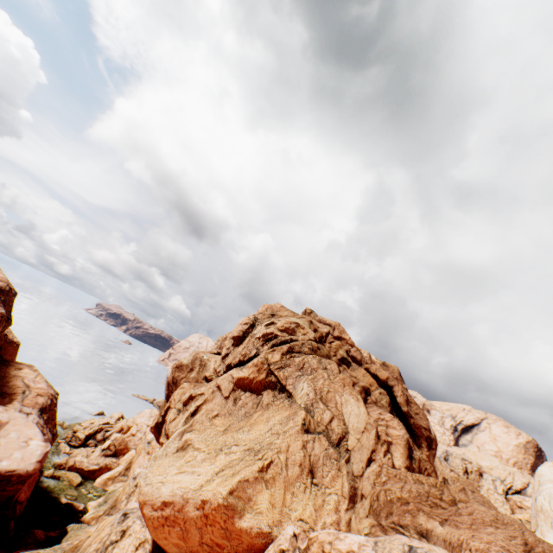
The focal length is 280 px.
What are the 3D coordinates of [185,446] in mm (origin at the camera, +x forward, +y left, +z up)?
(25047, 8258, -15380)

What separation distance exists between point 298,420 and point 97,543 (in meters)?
18.6

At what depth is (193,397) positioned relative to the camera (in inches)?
1153

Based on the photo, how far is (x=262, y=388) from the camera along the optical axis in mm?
29906

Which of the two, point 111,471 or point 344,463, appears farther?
point 111,471

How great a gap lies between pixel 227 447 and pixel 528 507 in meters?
101

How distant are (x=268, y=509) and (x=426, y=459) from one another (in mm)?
24070

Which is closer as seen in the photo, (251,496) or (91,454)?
(251,496)

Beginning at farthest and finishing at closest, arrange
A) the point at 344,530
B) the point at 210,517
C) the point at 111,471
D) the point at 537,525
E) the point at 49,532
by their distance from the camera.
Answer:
the point at 111,471
the point at 49,532
the point at 537,525
the point at 344,530
the point at 210,517

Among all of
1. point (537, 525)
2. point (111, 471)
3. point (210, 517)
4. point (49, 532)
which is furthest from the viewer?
point (111, 471)

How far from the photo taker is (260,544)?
19.9m

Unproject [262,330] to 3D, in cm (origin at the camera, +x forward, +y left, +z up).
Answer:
(3419, 176, -668)

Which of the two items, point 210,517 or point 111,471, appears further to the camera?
point 111,471

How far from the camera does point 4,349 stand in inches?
1556

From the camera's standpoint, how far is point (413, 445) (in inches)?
1348

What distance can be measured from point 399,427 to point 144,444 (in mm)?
41636

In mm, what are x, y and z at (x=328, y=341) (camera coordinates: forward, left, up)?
(38219, -7226, -9017)

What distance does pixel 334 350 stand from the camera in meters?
37.5

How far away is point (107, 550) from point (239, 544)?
1073 centimetres

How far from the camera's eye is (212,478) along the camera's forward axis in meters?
22.0

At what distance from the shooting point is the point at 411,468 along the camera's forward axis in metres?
29.5

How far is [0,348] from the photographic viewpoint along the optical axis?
127 feet

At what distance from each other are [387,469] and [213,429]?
17.4 m
